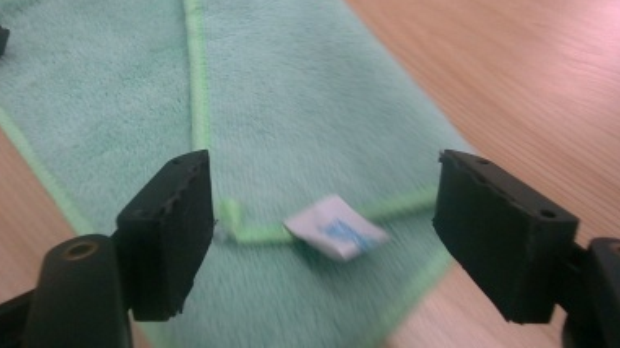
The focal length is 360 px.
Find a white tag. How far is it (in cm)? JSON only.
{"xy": [329, 225], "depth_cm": 13.8}
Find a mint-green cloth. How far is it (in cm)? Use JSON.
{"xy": [176, 57], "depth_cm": 17.5}
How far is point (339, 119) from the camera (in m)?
0.161
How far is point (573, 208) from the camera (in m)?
0.143
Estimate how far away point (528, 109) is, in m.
0.166
